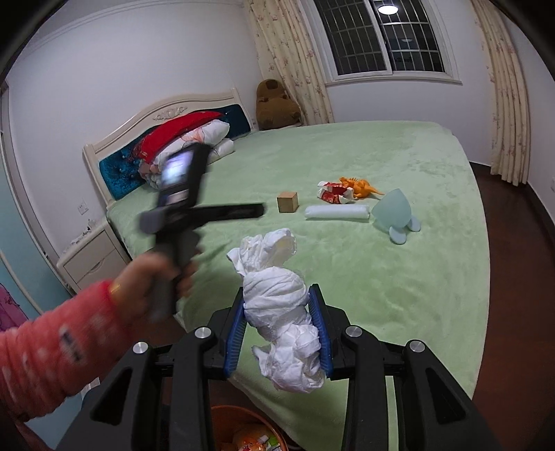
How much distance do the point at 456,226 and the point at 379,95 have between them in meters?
2.186

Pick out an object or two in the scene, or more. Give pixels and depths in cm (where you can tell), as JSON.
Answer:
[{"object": "brown plush", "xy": [276, 106], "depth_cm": 213.9}, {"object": "crumpled white tissue wad", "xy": [278, 312], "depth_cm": 8.4}, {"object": "nightstand", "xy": [90, 257]}, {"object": "orange trash bowl", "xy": [250, 437]}]

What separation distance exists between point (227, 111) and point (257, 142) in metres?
0.814

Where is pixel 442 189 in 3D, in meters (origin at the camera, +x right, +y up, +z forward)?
(0.357, 0.114, 0.359)

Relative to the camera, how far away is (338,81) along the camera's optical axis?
1.829 metres

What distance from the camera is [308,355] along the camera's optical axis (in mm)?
72

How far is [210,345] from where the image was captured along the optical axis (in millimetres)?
70

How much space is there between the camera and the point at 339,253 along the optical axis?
0.943 feet

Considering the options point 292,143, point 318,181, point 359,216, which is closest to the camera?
point 359,216

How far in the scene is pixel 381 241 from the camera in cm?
28.4

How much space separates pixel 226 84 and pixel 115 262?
7.013 ft

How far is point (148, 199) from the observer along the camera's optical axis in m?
1.068

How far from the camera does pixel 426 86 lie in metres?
1.268

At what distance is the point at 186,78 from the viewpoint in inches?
61.22

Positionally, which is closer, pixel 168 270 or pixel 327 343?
pixel 327 343

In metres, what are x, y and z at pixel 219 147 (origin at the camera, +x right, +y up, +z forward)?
(-0.447, 0.689, 1.425)

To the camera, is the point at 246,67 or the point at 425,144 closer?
the point at 425,144

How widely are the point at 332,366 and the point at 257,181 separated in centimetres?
68.1
